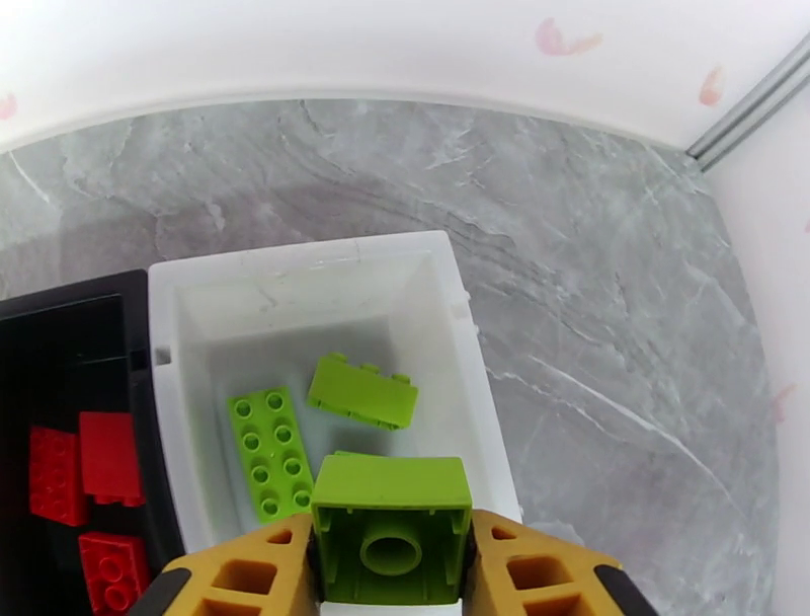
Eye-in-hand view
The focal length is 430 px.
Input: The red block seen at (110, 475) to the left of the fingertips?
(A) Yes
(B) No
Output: (A)
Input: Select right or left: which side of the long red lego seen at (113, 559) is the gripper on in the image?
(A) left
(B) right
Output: (B)
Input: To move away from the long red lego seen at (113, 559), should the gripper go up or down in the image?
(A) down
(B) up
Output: (B)
